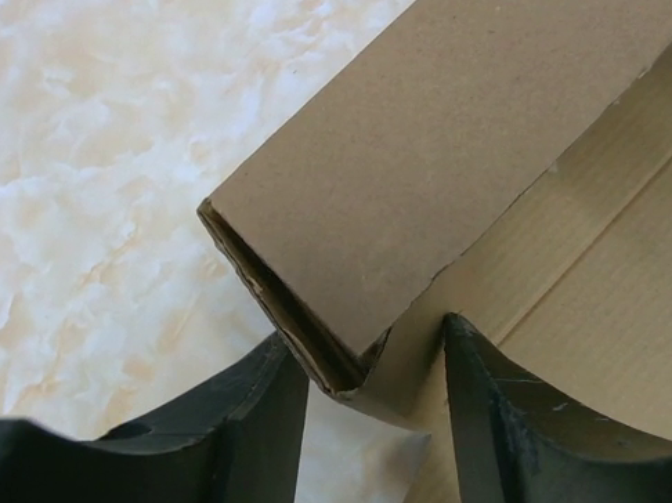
Distance the end effector must still advance to draw even with the box @ (x=651, y=239)?
A. 0.029 metres
B. 0.018 metres
C. 0.044 metres
Answer: C
Distance the end effector must still advance to draw even with the cardboard @ (x=427, y=136)? Give it in metres.
Answer: 0.008 metres
How far apart sideways are the gripper tips and the box @ (x=651, y=239), and in what direction?
A. left by 0.095 metres
B. right by 0.095 metres
Answer: B
Estimate how far the cardboard @ (x=427, y=136) sits to the left or right of the gripper tips. Give it in metres.
Answer: right by 0.010 metres
